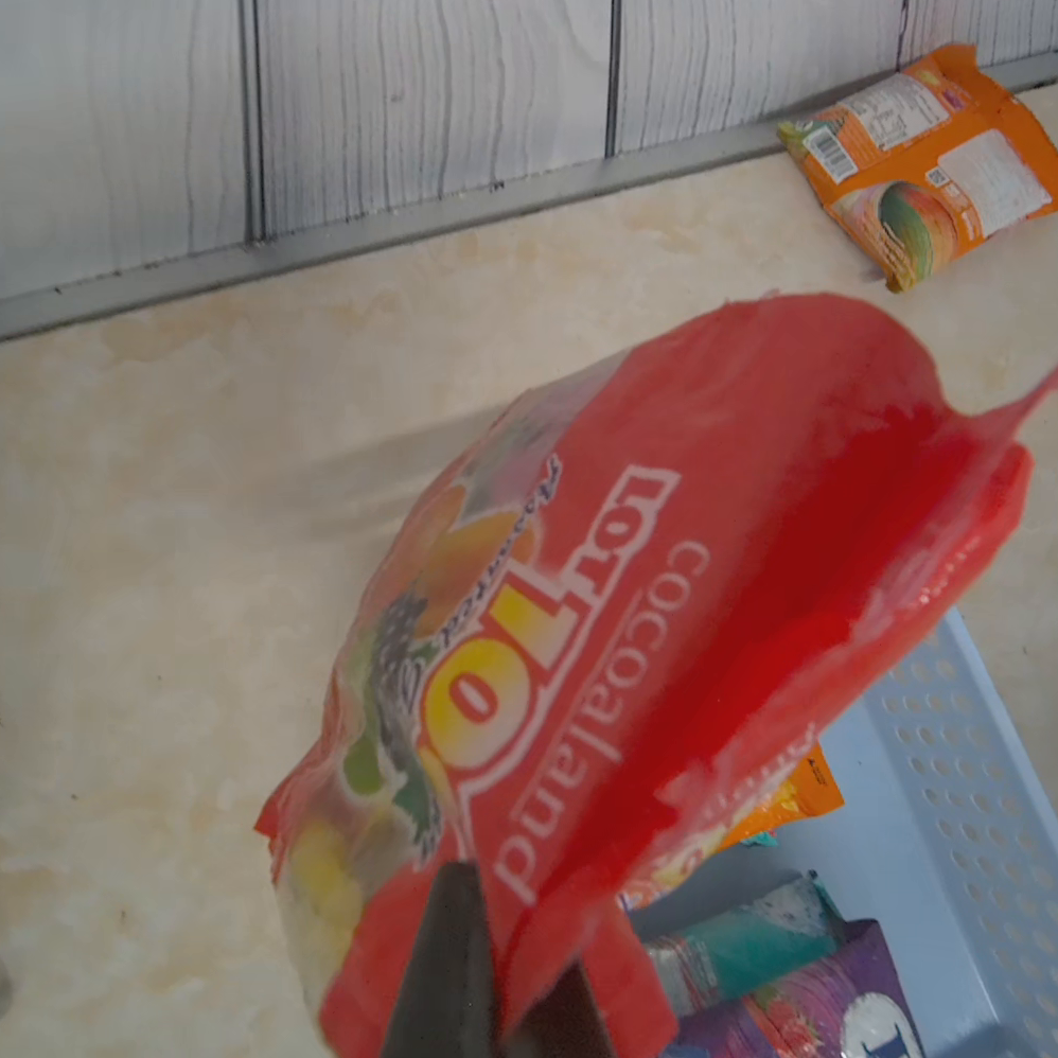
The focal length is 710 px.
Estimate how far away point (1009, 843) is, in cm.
31.0
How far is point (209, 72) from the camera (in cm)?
31.4
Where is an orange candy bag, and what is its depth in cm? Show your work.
Location: (930, 161)
Endpoints: (889, 78), (977, 246)
Size in pixels = sqrt((977 - 889)^2 + (246 - 78)^2) = 190 px
True size: about 12.1 cm
Distance = focal length * true size / size in pixels = 710 * 12.1 / 190 = 45.2 cm
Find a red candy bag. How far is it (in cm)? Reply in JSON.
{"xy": [725, 514], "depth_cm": 8.1}
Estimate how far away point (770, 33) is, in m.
0.413
